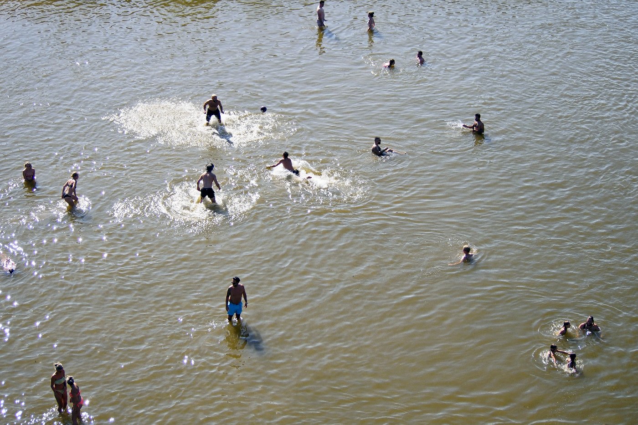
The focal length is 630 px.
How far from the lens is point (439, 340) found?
14.9m

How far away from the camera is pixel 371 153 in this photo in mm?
21734

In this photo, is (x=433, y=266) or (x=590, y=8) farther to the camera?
(x=590, y=8)

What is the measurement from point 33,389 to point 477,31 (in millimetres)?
25047

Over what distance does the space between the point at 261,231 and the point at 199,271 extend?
2.31 meters

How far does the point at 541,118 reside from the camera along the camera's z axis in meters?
23.4

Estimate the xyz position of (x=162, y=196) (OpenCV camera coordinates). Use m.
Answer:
(-5.02, -0.51, 20.14)

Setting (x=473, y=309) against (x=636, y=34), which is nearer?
(x=473, y=309)

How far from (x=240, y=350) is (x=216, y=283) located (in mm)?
2565

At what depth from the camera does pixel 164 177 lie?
21.0 m

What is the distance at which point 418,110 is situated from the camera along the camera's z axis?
24422 millimetres

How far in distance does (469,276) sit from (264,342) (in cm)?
568

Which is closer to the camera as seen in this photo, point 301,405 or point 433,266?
point 301,405

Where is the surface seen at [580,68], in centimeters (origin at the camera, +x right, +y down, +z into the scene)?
(1111, -614, 2666)

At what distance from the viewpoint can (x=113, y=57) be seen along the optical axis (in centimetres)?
2959

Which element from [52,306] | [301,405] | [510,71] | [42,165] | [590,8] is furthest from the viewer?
[590,8]

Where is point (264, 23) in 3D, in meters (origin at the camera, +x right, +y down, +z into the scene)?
(-2.82, -9.86, 32.69)

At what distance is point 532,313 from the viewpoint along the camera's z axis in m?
15.5

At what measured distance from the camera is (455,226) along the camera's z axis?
1839 centimetres

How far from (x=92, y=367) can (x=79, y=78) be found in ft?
56.9

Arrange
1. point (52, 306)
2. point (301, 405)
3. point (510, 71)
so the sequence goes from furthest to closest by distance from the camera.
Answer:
1. point (510, 71)
2. point (52, 306)
3. point (301, 405)

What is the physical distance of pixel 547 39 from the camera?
95.7 ft

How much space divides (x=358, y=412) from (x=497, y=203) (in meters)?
8.85
